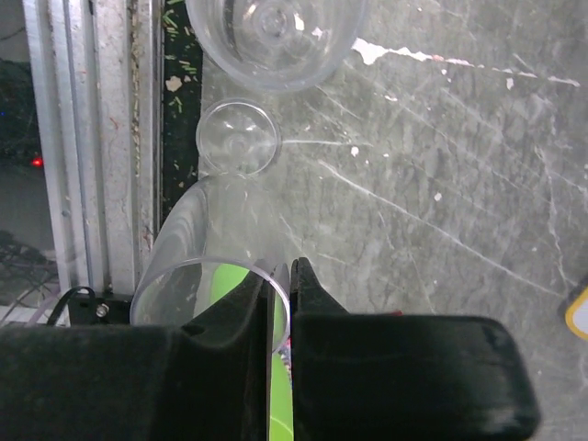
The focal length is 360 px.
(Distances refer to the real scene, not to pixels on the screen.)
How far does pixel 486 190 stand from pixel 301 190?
177mm

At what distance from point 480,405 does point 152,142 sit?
31.6 centimetres

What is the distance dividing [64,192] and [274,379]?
0.240 meters

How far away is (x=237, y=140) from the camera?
0.306 meters

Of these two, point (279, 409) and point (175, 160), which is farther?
point (175, 160)

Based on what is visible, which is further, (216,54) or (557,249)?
(557,249)

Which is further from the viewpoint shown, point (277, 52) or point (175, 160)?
point (175, 160)

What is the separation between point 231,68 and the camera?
0.901ft

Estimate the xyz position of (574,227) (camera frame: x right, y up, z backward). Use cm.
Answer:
(28.1, -1.0, -36.7)

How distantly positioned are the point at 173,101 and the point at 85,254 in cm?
16.7

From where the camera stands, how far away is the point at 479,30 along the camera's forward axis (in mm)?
284

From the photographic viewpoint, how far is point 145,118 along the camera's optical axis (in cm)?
29.3

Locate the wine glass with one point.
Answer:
[197,249]

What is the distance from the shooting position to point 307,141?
311 mm

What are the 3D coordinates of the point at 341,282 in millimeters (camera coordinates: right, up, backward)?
(42, -67, -374)

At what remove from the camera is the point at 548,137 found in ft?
1.067

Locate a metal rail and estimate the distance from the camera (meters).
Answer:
[93,138], 0.296 meters

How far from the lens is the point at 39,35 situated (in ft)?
0.864

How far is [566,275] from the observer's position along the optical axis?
39.3cm
